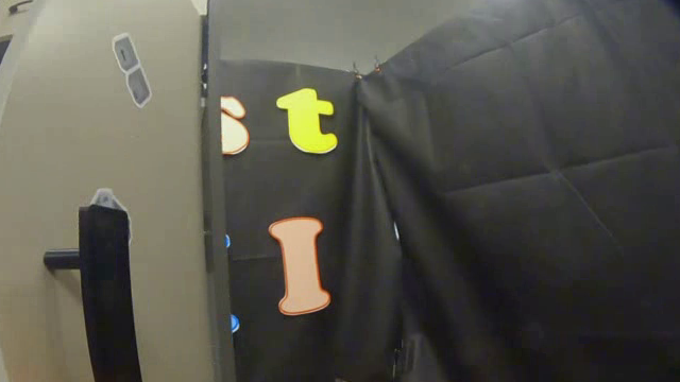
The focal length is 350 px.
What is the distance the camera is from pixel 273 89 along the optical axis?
3.811 ft

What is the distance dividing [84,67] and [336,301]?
976 mm

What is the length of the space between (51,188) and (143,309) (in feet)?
0.367

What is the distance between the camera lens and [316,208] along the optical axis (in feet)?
3.491

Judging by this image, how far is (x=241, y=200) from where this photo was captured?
96.4 centimetres

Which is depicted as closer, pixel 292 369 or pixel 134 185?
pixel 134 185

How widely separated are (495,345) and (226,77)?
124.1 cm

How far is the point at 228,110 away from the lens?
3.451 ft

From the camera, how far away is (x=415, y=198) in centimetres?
101.5

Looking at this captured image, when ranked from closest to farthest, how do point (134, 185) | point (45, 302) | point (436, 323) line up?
point (45, 302) → point (134, 185) → point (436, 323)

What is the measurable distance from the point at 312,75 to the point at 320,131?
29.1cm

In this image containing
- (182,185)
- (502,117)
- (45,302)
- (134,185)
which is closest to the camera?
(45,302)

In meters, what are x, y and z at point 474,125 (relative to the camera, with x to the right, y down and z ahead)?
(0.363, -0.204, 0.843)

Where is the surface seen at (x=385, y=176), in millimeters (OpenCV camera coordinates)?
(154, -57, 1149)

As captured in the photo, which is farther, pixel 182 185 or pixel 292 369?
pixel 292 369

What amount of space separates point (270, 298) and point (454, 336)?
0.546 meters

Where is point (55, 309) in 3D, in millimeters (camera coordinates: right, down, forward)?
(-126, 57, 104)

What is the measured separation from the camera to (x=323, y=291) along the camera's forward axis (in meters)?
0.985

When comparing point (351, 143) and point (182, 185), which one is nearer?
point (182, 185)

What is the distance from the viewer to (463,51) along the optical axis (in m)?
0.877

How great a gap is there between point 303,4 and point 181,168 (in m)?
1.502

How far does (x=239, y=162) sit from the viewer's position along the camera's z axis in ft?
3.282

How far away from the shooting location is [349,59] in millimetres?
1377
